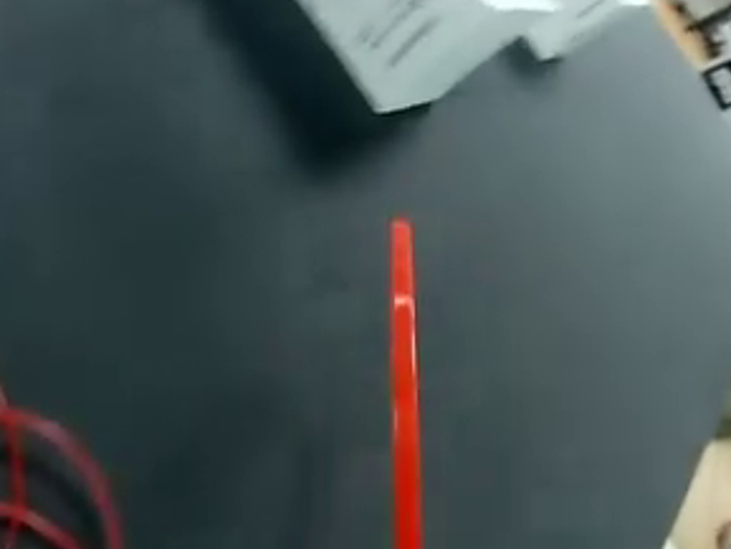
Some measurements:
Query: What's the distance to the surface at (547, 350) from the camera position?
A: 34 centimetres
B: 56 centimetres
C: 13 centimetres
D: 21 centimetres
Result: A
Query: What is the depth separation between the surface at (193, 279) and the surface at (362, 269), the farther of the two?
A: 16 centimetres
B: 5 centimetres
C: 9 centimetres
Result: B
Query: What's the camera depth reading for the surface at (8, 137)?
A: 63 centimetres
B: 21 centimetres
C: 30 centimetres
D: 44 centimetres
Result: B
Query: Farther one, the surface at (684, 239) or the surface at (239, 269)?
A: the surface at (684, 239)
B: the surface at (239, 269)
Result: A
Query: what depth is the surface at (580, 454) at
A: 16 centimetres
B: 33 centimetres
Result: B
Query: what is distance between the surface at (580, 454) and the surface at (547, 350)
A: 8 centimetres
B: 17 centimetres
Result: A
